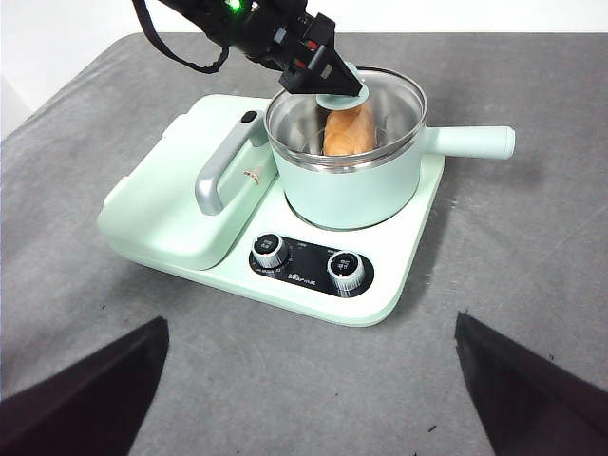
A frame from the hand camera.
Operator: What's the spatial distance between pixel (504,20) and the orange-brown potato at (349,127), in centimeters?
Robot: Around 45.0 centimeters
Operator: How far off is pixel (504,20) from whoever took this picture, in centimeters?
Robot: Around 68.6 centimeters
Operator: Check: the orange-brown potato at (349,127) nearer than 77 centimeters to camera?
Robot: Yes
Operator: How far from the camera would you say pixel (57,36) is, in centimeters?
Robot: Around 113.7 centimeters
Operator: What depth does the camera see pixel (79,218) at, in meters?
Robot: Around 0.633 meters
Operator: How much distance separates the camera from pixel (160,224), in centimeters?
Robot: Around 46.2 centimeters
